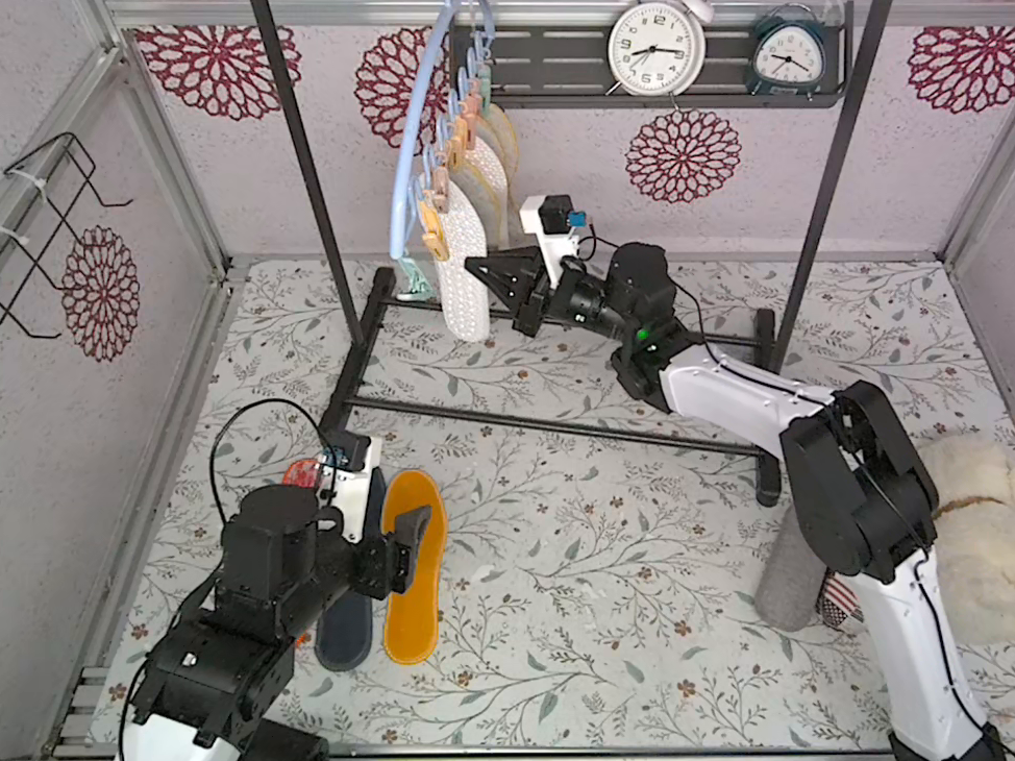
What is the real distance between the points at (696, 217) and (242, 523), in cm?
88.4
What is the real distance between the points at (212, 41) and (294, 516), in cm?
70.4
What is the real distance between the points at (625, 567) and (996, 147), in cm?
79.6
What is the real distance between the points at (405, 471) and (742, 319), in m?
0.54
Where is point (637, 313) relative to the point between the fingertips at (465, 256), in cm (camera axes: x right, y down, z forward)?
17.8, 6.3, -7.7
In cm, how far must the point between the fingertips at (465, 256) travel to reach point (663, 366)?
24.9
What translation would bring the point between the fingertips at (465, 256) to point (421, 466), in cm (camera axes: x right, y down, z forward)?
-7.5, 25.6, 16.5
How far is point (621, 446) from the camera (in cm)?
102.4
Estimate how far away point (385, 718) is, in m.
0.81
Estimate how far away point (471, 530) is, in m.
0.95
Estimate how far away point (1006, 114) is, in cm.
108.2
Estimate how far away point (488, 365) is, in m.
1.11
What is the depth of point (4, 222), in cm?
75.2
